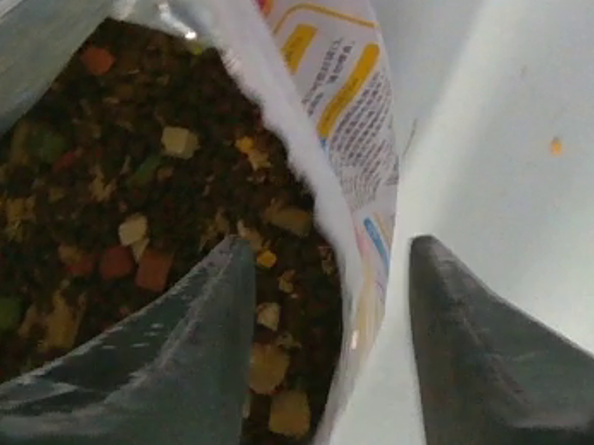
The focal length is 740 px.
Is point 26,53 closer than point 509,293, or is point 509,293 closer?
point 26,53

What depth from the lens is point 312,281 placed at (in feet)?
1.043

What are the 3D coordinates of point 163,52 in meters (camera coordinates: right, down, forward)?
(-0.053, -0.067, 0.289)

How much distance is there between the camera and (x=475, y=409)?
7.5 cm

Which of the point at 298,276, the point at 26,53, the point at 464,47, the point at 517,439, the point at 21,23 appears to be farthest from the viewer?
the point at 464,47

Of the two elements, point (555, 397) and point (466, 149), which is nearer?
point (555, 397)

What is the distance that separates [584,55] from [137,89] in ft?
0.966

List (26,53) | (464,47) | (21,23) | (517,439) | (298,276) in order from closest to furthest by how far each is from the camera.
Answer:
1. (517,439)
2. (21,23)
3. (26,53)
4. (298,276)
5. (464,47)

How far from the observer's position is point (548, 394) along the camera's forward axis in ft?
0.233

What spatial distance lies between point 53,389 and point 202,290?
0.037 metres

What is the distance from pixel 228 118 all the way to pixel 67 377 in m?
0.227

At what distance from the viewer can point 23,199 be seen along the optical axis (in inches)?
12.32

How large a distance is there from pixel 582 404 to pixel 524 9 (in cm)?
42.0

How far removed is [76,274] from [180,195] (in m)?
0.057

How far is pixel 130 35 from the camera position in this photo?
11.30 inches

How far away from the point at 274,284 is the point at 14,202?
114 mm

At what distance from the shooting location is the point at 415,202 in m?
0.459

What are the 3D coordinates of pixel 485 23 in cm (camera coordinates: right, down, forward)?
(11.7, -12.4, 44.3)

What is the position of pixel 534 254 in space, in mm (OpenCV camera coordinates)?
(153, 20, 470)

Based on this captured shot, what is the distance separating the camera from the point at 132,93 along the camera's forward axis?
0.298m

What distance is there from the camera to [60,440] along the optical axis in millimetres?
47

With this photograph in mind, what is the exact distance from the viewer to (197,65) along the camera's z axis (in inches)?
11.46

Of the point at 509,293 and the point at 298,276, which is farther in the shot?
the point at 509,293
